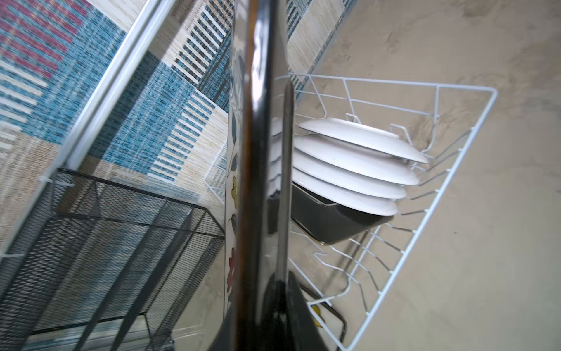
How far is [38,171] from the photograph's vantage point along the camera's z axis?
0.334 m

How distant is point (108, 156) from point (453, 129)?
63.2cm

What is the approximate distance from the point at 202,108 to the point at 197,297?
1.591 ft

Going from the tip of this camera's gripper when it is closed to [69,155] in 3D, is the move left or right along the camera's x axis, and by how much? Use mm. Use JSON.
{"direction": "left", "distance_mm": 324}

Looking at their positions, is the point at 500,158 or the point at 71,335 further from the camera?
the point at 71,335

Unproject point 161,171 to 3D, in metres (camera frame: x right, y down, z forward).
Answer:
(-0.254, 0.004, 0.463)

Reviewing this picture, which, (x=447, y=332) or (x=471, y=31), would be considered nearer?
(x=447, y=332)

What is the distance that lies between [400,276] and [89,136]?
541 mm

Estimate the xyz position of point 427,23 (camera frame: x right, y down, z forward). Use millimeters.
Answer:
(341, -294, 421)

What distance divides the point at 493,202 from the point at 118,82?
58.5 cm

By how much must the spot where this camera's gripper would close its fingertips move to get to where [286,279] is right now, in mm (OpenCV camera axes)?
(7, -12, -21)

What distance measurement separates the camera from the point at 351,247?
359 millimetres

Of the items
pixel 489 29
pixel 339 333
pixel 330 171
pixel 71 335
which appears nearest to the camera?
pixel 330 171

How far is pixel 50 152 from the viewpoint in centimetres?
33.4

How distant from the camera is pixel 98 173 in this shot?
389 mm

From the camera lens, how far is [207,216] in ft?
1.721

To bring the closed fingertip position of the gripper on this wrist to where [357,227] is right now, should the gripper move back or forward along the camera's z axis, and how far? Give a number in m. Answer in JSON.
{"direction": "forward", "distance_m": 0.124}

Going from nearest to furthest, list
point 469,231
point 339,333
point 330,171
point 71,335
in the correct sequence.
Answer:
point 330,171 → point 469,231 → point 339,333 → point 71,335

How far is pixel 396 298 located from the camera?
0.974 feet

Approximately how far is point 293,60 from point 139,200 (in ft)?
1.736

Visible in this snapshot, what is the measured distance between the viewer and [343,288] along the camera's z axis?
1.131 ft

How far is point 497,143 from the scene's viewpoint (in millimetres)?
289

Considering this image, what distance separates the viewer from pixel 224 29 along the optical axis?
0.437m

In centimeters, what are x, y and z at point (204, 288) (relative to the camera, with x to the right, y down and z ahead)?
(-18.1, 31.2, 55.2)

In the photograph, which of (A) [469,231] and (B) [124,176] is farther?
(B) [124,176]

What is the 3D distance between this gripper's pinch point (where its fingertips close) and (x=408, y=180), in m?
0.232

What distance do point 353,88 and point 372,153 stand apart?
30.8cm
